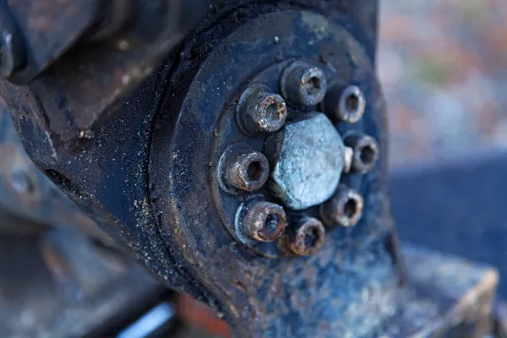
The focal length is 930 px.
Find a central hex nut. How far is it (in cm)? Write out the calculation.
Location: (306, 161)
Edge pixels: (296, 209), (316, 112)
Apparent size = √((316 − 296)² + (209 − 112)²) = 99 px
True size ≈ 5.0 cm
Distance from the camera = focal length × true size ÷ apparent size = 930 × 5.0 ÷ 99 = 47.0 cm
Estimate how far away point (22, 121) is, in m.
0.417
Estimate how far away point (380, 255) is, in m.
0.557
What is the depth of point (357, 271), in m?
0.542
